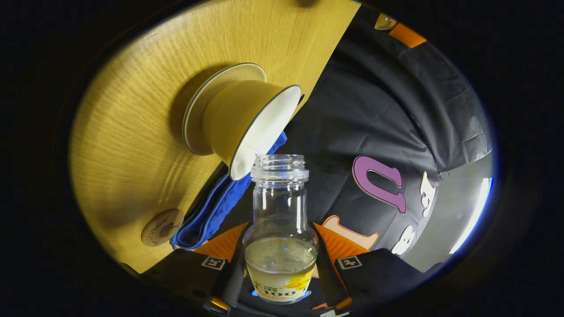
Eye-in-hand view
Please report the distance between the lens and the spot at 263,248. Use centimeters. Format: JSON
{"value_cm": 7.9}

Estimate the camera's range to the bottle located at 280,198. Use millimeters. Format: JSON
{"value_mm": 90}

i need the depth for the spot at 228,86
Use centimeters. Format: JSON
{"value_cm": 8.6}

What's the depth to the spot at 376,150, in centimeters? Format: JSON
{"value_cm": 46.3}

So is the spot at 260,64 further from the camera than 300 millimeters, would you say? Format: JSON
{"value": false}

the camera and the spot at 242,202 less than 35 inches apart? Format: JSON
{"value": true}

